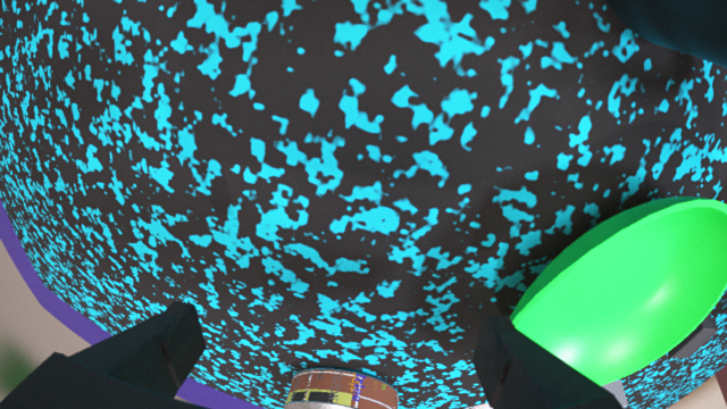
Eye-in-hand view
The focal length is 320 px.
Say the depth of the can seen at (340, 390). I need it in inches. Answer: Around 7.2 in.
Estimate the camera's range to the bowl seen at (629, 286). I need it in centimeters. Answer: Somewhere near 12.3 cm.
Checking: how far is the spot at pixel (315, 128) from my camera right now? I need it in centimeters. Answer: It's 10.7 cm away.
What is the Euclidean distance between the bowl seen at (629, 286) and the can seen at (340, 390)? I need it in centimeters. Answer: About 18.6 cm, straight-line.
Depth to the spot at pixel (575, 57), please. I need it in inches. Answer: 3.1 in from the camera.
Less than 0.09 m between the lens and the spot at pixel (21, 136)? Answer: no
